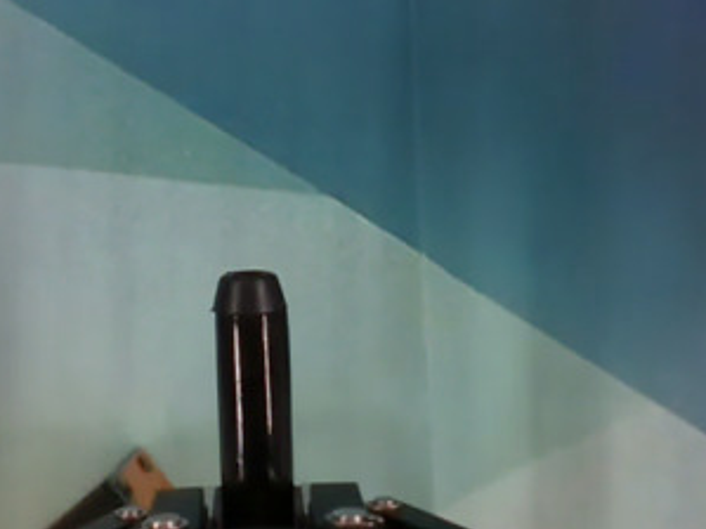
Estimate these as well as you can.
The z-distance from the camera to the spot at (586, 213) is 38 cm.
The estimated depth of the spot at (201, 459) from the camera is 38 cm.
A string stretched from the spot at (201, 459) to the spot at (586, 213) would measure 16 cm.
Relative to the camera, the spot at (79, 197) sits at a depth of 38 cm.
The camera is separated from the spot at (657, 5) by 38 cm.
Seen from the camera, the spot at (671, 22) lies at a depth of 38 cm.
